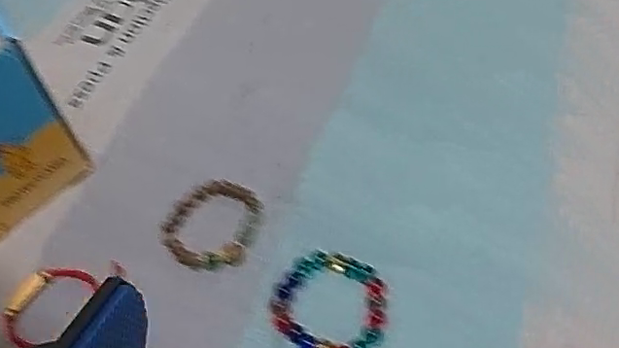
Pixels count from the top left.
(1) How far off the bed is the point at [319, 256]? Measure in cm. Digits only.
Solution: 0
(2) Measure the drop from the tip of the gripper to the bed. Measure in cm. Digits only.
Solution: 19
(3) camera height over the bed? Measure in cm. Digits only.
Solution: 31
